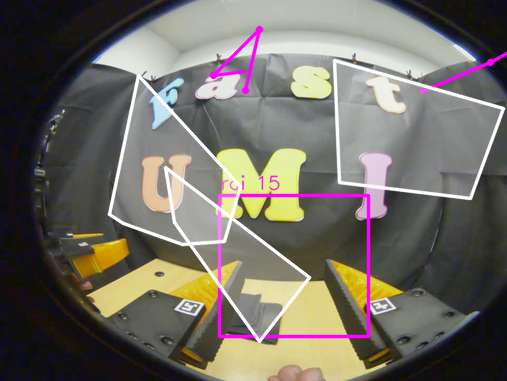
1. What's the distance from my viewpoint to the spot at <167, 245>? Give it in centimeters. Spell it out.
seventy-nine centimetres
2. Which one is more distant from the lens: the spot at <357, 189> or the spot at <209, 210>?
the spot at <209, 210>
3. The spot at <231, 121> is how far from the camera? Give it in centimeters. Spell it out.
sixty-eight centimetres
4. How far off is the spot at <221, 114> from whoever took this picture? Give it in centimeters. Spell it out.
sixty-eight centimetres
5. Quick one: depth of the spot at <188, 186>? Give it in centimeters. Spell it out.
seventy-four centimetres
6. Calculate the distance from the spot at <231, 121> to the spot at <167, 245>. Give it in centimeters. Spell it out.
seventy-seven centimetres
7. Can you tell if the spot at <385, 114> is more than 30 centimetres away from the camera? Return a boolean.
true
